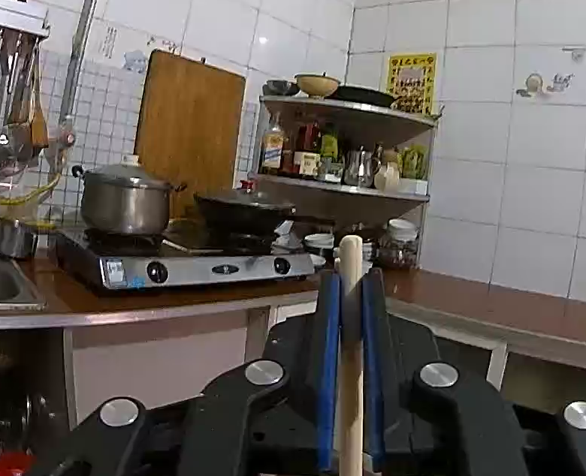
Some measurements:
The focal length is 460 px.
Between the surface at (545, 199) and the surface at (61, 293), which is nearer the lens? the surface at (61, 293)
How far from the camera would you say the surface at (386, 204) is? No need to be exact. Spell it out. seven feet
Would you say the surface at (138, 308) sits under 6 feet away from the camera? yes
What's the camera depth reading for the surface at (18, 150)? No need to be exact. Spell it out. four feet
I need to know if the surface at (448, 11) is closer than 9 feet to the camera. yes
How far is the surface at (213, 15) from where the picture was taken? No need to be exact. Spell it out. five feet
